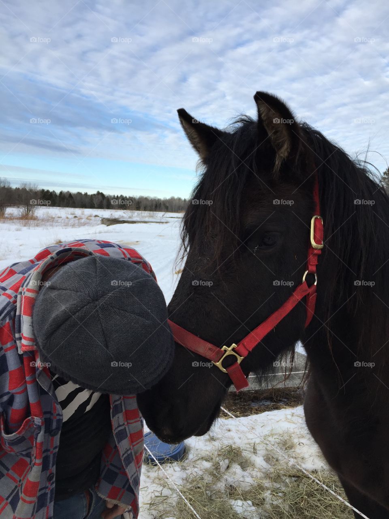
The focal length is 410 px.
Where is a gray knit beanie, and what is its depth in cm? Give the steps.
Location: (104, 325)
Edges: (51, 277), (160, 377)
Apparent span = √((160 − 51)² + (377 − 277)²) = 148 px
Real span ≈ 21.7 cm
Distance = focal length × real span / apparent span = 410 × 21.7 / 148 = 60.1 cm
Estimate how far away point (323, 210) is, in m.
0.79
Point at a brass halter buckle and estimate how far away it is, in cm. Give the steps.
Location: (313, 233)
Edges: (315, 215), (315, 248)
Apparent span = 248 − 215 = 33 px
Real span ≈ 6.1 cm
Distance = focal length × real span / apparent span = 410 × 6.1 / 33 = 75.8 cm
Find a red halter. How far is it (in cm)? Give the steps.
Location: (268, 322)
Edges: (213, 363), (322, 219)
Apparent span = √((322 − 213)² + (363 − 219)²) = 181 px
Real span ≈ 33.5 cm
Distance = focal length × real span / apparent span = 410 × 33.5 / 181 = 75.9 cm
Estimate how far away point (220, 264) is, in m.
0.74
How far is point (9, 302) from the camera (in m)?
0.66
